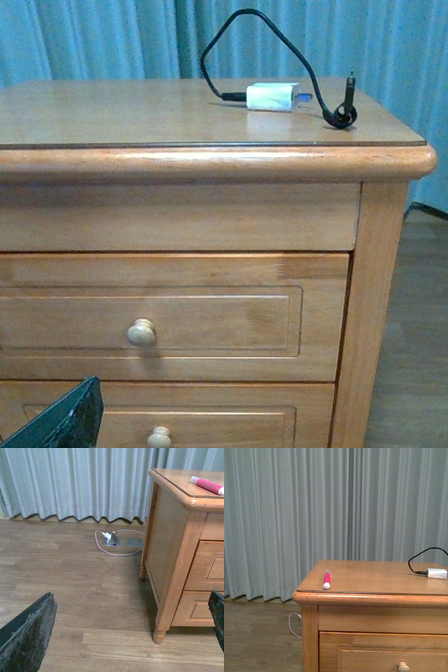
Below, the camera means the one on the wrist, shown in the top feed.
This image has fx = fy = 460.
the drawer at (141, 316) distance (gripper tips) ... 35.6 cm.
